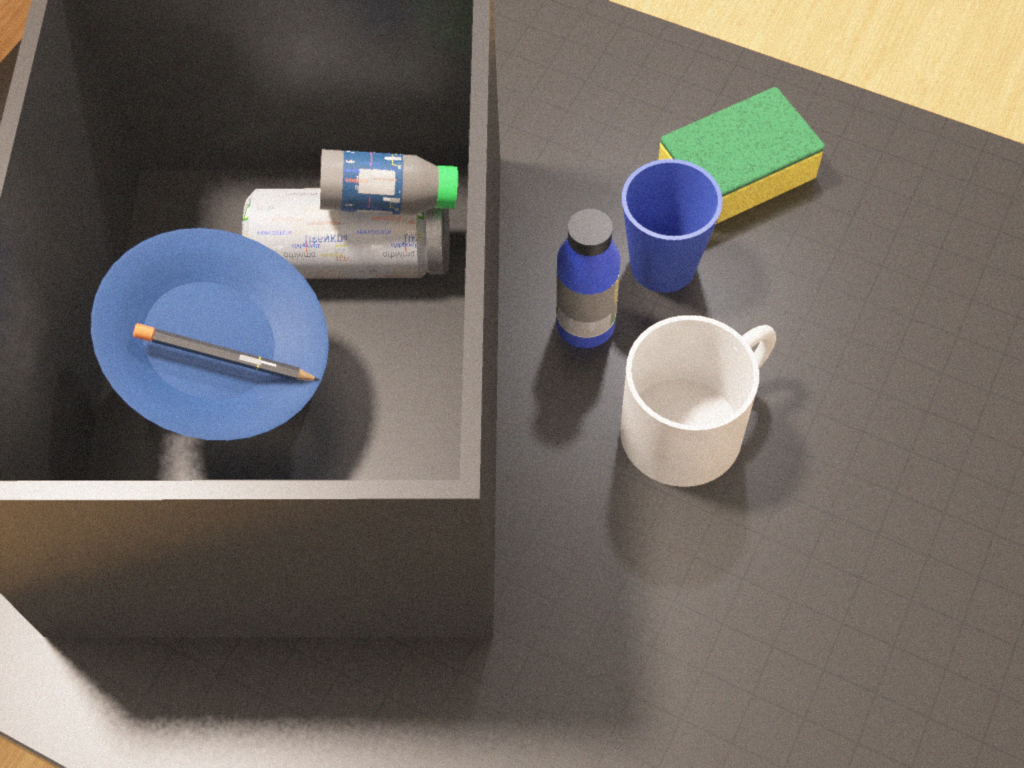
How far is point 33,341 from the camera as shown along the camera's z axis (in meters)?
0.856

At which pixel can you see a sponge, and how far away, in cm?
(749, 150), 103.8 cm

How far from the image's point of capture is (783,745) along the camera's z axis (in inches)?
33.62

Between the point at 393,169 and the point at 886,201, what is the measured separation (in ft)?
1.295

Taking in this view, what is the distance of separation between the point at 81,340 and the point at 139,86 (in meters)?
0.200

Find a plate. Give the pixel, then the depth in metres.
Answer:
[216, 310], 0.917 metres

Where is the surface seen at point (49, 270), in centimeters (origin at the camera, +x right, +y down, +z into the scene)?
(-30.3, -7.4, 88.5)

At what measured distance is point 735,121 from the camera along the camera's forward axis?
1.052 m

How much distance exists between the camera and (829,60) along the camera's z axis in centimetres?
225.8

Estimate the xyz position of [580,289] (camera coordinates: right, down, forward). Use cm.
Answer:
(4.7, -6.5, 93.4)

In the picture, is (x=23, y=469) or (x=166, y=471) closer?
(x=23, y=469)

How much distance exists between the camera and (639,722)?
0.863 meters

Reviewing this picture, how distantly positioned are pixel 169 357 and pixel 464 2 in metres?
0.313

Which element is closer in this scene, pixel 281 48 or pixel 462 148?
pixel 281 48

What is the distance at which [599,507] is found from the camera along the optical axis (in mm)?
937

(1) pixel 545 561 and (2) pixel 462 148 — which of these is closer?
(1) pixel 545 561

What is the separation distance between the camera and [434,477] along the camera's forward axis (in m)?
0.948

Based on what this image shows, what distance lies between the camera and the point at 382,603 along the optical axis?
2.752ft

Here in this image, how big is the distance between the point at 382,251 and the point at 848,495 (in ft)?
1.225
